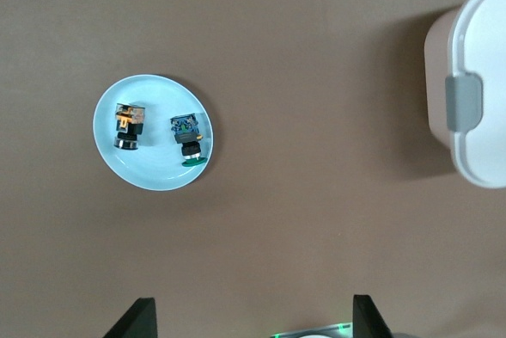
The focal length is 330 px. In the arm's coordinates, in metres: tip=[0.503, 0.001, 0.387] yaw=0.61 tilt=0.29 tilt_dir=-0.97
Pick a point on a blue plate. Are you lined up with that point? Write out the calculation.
Blue plate: pixel (161, 160)
Going straight down, the gripper lands at: (270, 125)
Error right in the image ≈ -0.180 m
Error up in the image ≈ -0.053 m
Image right, in the arm's axes = (cos(yaw), sin(yaw)) = (cos(0.61), sin(0.61)) = (0.820, 0.573)
Image up, in the arm's axes = (-sin(yaw), cos(yaw)) = (-0.573, 0.820)
Move = error right × image right + error up × image up = -0.180 × (0.820, 0.573) + (-0.053) × (-0.573, 0.820) = (-0.117, -0.147) m
Goal = tip + move = (0.503, 0.001) + (-0.117, -0.147) = (0.386, -0.146) m
Distance to move = √((-0.117)² + (-0.147)²) = 0.188 m
Lined up (within 0.02 m)? 0.188 ≥ 0.02, so no
